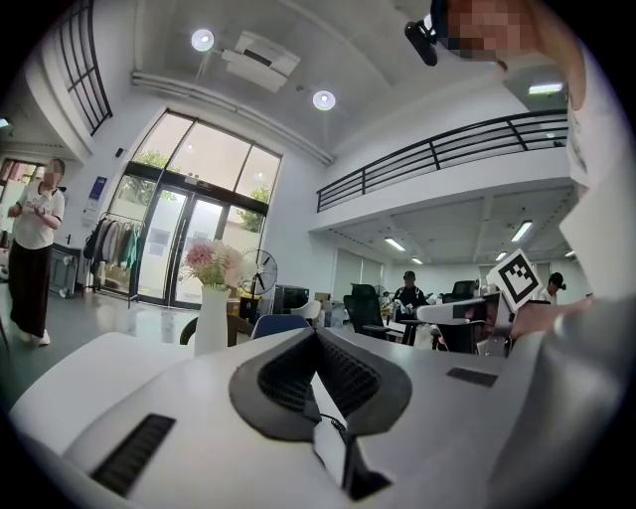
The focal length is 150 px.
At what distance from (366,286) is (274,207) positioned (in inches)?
114.87

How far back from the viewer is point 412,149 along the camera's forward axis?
7.649ft

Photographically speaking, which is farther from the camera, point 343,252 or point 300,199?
point 343,252

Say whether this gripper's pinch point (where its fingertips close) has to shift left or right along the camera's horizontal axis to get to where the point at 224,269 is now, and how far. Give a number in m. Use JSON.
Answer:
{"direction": "left", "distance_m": 0.203}

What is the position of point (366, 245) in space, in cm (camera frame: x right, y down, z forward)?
(193.1, -36.0, 546.8)

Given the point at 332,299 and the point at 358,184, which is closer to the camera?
the point at 358,184

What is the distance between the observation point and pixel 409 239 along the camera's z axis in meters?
3.822

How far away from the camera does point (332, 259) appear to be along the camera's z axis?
14.880 feet

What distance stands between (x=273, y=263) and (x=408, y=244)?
403.1 centimetres

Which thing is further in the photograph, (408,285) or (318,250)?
(318,250)

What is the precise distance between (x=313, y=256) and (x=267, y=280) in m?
1.774

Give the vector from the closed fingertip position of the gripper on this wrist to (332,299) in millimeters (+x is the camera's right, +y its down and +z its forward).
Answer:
(529, 1335, 4363)

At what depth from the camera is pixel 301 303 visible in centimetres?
301.6

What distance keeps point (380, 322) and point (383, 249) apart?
14.386 feet

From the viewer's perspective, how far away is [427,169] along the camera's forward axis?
2.114m

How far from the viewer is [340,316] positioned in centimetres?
398.1

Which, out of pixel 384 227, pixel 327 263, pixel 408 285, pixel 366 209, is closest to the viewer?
pixel 408 285

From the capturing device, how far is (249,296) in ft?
9.106

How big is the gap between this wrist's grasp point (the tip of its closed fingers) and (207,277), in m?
0.291

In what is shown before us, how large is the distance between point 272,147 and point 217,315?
4.859 meters

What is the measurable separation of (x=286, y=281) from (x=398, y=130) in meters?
4.522

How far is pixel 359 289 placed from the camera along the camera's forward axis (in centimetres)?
160.8

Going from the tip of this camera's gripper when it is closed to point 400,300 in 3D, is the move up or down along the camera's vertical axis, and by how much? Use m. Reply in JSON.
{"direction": "down", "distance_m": 0.714}

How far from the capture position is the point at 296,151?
4009 millimetres

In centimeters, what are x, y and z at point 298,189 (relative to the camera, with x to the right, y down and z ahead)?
(-45.7, -183.7, 400.6)

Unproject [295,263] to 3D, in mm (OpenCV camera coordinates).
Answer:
(-492, 240, 3802)

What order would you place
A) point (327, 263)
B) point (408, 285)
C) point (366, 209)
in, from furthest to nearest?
point (327, 263)
point (366, 209)
point (408, 285)
